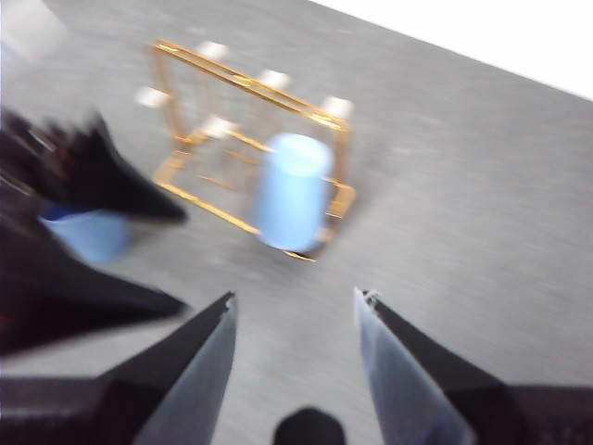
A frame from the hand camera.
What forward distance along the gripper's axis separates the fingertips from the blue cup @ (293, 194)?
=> ~26.2 cm
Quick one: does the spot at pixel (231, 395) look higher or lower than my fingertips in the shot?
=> Lower
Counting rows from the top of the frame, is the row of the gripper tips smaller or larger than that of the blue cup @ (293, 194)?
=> Larger
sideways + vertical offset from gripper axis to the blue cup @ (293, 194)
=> 0.9 cm left; 4.7 cm down
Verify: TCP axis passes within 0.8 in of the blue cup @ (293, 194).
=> No
